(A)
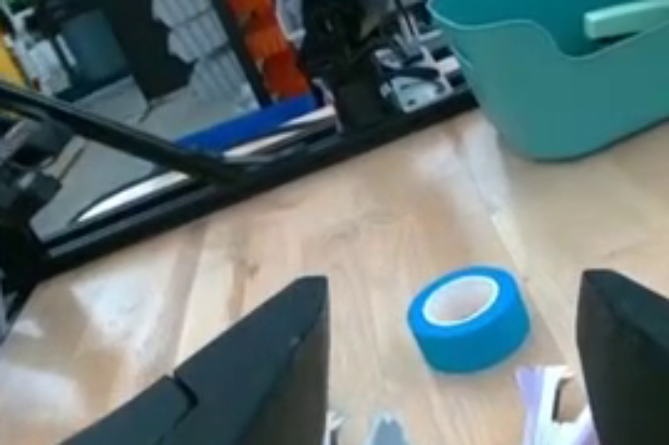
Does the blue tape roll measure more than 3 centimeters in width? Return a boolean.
True
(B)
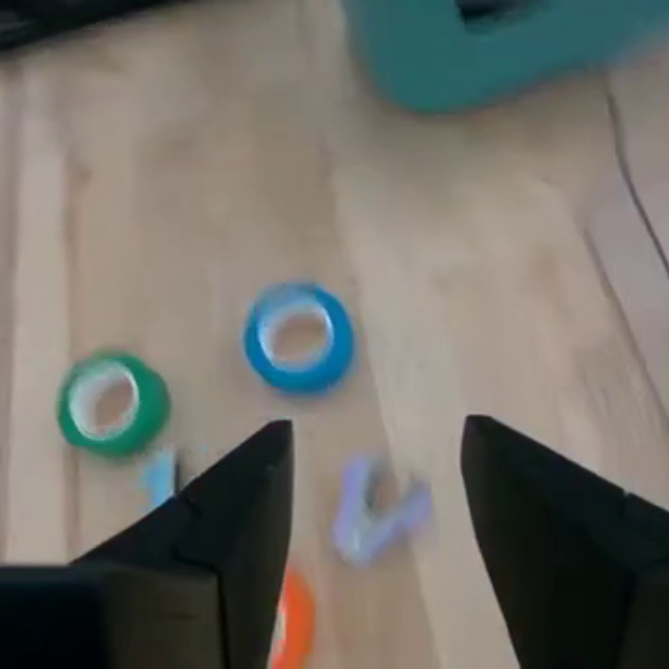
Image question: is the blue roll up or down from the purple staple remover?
Up.
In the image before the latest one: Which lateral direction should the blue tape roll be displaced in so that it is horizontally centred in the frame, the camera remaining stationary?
Left.
